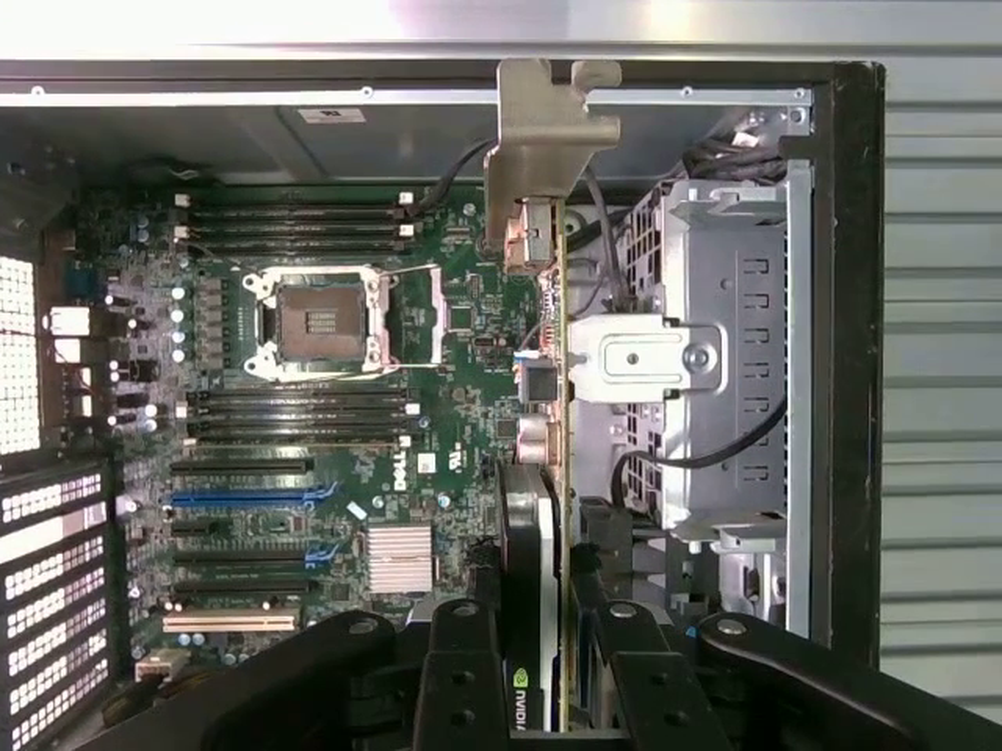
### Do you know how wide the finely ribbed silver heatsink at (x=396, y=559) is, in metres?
0.04 metres

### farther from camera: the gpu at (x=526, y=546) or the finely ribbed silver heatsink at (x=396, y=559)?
the finely ribbed silver heatsink

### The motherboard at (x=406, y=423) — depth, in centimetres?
41 centimetres

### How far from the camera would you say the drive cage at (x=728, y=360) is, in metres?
0.34 metres

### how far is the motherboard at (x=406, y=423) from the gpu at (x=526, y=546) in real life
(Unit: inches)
11 inches

